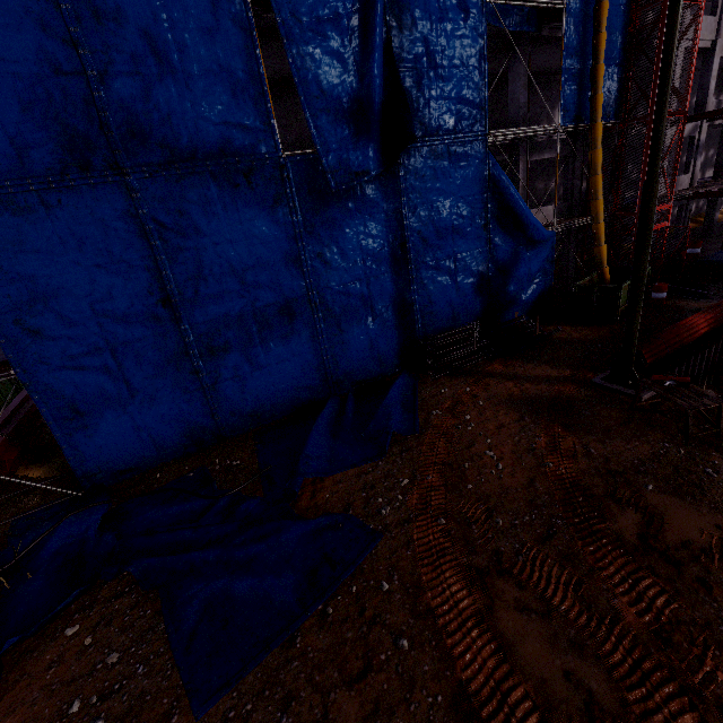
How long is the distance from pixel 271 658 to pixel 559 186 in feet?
93.5

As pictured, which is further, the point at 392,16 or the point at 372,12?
the point at 392,16

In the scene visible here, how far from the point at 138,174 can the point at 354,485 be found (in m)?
9.48

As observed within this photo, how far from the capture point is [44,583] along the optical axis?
307 inches

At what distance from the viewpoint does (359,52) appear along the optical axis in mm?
10391

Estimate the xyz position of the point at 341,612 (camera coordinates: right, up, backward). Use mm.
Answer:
(-344, -4370, -6285)

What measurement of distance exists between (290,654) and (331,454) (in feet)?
16.4

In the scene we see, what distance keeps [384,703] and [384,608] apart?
4.09 ft

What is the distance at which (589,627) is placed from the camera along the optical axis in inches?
217

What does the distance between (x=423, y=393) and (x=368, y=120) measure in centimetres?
878

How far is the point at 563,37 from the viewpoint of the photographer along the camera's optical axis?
13820 millimetres

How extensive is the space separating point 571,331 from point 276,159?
13.4m

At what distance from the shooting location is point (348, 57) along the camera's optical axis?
10.3 meters

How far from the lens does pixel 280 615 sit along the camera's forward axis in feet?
21.0

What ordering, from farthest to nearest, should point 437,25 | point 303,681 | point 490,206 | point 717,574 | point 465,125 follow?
point 490,206 → point 465,125 → point 437,25 → point 717,574 → point 303,681

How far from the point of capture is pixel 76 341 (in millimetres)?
9406

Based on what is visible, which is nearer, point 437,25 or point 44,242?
point 44,242

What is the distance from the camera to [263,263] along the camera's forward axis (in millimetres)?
11016

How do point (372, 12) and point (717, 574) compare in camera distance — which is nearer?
point (717, 574)

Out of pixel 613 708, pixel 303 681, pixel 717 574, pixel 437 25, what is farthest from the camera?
pixel 437 25

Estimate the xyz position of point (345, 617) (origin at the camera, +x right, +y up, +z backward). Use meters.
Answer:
(-0.28, -4.39, -6.20)

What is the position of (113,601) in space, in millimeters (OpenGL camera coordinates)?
(-4946, -4789, -7211)

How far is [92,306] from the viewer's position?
30.7ft
